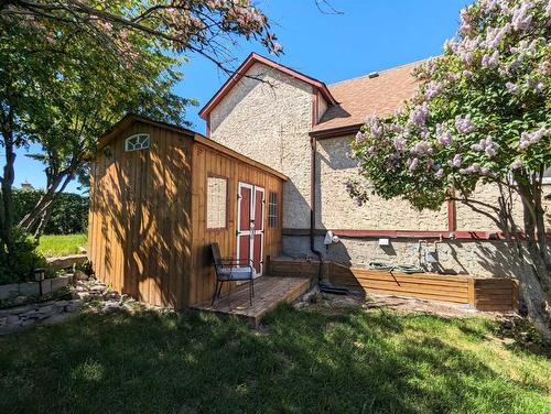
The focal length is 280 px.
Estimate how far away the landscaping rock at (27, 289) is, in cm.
495.1
